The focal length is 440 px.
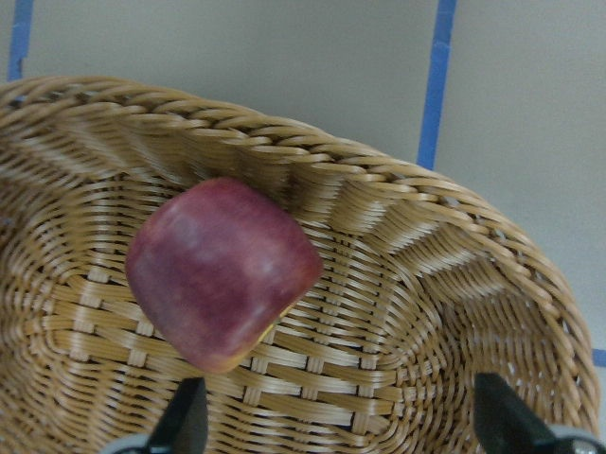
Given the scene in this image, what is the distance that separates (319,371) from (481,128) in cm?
16.6

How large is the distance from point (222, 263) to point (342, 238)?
3.05 inches

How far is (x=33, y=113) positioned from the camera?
0.182 metres

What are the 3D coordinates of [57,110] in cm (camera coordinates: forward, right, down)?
(18.1, -10.2, -4.8)

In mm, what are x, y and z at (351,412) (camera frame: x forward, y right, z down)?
(244, 26, 103)

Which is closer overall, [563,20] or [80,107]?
[80,107]

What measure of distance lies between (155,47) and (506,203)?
221mm

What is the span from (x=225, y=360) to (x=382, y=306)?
92 mm

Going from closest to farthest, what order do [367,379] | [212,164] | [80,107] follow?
[80,107]
[212,164]
[367,379]

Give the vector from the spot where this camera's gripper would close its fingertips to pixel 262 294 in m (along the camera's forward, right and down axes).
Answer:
(0.030, -0.030, -0.028)

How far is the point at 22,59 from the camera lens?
0.252 metres

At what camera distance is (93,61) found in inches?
9.92

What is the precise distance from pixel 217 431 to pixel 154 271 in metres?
0.110

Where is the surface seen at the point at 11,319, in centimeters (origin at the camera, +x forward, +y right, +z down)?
(24.7, -16.5, 5.2)

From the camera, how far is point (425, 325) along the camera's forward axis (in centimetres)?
24.4

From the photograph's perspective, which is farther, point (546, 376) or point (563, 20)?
point (563, 20)

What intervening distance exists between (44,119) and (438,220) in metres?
0.174

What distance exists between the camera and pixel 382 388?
9.63 inches

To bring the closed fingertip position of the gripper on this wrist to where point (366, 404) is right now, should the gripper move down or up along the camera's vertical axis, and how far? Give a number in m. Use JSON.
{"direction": "down", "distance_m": 0.041}

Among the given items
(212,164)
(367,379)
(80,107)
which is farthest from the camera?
(367,379)

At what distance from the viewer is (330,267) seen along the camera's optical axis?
0.793 ft

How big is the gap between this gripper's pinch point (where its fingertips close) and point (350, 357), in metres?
0.087

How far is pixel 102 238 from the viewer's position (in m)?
0.242

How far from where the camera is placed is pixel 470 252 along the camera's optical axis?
20.0cm

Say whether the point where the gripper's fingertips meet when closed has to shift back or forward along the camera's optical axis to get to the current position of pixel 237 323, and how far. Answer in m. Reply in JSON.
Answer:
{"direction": "forward", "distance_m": 0.030}

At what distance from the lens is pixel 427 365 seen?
246 millimetres

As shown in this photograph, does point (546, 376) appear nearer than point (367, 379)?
Yes
